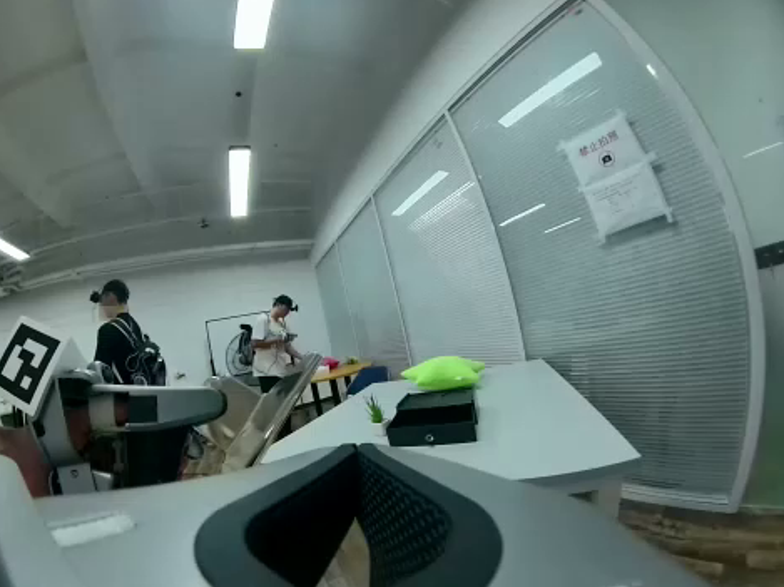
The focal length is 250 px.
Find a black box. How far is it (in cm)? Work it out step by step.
Location: (428, 417)
Opposite edges: (392, 422), (477, 414)
Size in the image = sqrt((477 - 392)^2 + (422 - 414)^2) = 85 px
True size ≈ 25.1 cm
Depth = focal length * true size / size in the image = 250 * 25.1 / 85 = 73.8 cm
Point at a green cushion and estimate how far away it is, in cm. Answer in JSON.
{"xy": [443, 372], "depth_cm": 102.7}
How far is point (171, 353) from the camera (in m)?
3.212
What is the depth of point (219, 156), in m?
2.484
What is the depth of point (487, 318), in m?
1.415
